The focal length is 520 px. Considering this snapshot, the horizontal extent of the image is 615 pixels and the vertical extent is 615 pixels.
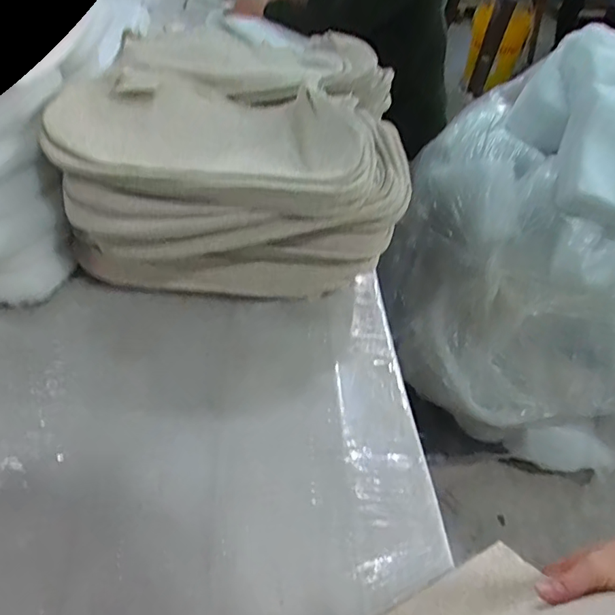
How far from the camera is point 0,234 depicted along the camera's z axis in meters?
0.695

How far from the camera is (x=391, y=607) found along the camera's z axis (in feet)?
1.786

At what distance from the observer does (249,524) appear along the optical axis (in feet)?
1.953

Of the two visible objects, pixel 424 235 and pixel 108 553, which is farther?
pixel 424 235

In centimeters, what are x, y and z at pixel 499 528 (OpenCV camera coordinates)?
(52.7, 61.0, 142.1)

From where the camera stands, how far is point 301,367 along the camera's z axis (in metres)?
0.762

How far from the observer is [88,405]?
668mm

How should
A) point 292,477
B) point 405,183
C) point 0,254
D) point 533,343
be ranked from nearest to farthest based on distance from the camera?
point 292,477
point 0,254
point 405,183
point 533,343

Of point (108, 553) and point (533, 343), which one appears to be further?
point (533, 343)

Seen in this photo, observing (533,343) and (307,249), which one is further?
(533,343)

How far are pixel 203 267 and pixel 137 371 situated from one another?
0.189 m

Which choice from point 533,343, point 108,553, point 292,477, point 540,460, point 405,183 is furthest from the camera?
point 540,460

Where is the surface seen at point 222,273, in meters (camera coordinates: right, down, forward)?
(-0.133, -0.052, 0.803)

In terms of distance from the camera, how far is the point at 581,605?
0.484m

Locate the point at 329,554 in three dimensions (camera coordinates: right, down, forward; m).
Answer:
(0.025, 0.279, 0.583)

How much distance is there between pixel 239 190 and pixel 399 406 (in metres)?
0.376

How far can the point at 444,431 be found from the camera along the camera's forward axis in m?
1.445

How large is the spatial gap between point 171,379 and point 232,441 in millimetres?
128

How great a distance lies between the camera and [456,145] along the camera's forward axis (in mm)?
1305

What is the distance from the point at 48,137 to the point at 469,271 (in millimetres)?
938

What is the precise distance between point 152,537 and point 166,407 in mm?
166

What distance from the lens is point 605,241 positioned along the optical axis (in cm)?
111.3

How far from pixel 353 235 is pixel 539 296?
2.086 feet
